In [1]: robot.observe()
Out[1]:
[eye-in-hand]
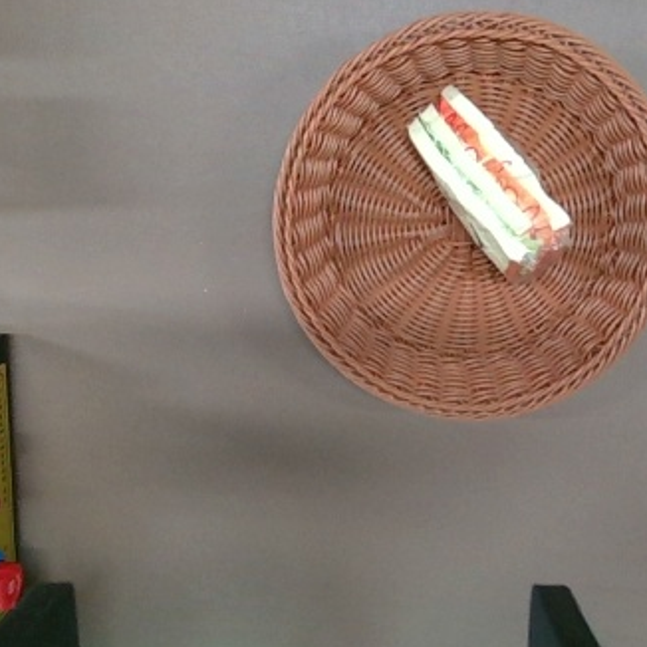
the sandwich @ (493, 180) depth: 50.6 centimeters
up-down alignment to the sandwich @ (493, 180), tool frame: Up: 10.5 centimeters
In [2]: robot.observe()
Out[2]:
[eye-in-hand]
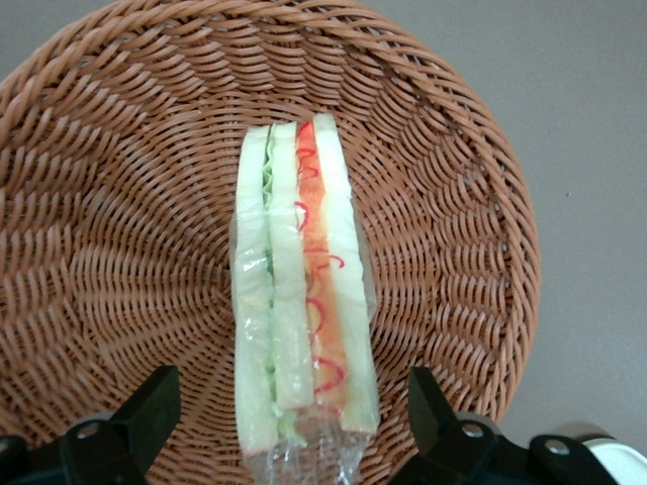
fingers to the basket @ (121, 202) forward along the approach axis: 7.2 centimeters
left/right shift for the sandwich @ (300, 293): Right: 0.3 centimeters
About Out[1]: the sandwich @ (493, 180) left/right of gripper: Right
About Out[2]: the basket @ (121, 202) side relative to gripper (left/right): Left
